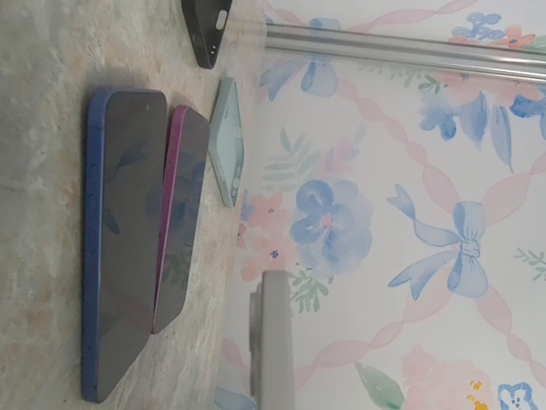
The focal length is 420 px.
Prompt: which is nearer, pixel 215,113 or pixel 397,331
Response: Pixel 215,113.

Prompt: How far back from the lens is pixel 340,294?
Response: 68.4 cm.

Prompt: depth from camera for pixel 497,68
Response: 69.2 cm.

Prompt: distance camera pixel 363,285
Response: 68.4 cm.

